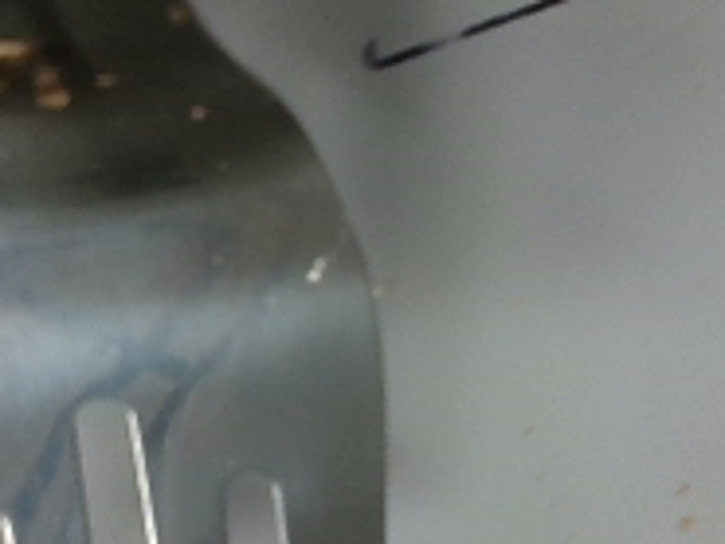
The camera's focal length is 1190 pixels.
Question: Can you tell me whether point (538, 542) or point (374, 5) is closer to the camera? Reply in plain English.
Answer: Looks like point (374, 5).

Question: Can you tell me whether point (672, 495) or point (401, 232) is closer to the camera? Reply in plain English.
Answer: Looks like point (401, 232).

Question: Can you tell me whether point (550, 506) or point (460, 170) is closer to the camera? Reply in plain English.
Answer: Looks like point (460, 170).

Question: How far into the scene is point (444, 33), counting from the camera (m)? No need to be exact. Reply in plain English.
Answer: Depth: 0.15 meters.

